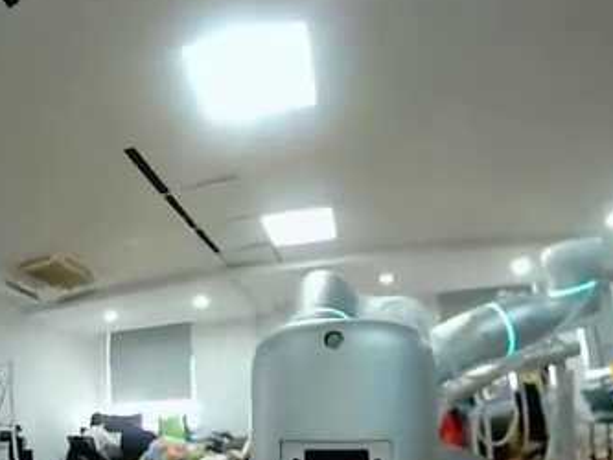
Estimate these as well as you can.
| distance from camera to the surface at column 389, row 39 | 1.78 meters |
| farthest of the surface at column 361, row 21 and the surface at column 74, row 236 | The surface at column 74, row 236 |
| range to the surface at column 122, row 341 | 5.32 meters |
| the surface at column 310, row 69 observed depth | 1.86 meters |
